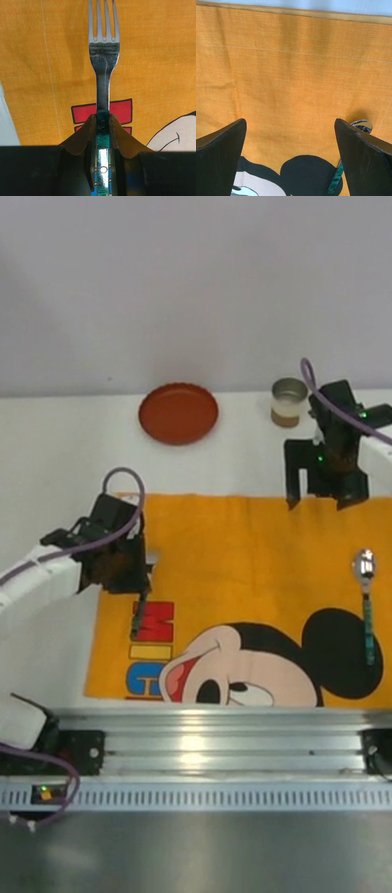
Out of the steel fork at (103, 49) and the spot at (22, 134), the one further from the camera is the spot at (22, 134).
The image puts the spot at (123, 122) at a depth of 205 mm.
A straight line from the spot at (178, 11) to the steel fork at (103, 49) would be 101 mm long.
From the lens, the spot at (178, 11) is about 162 mm away.
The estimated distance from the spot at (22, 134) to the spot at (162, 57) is 182 mm.
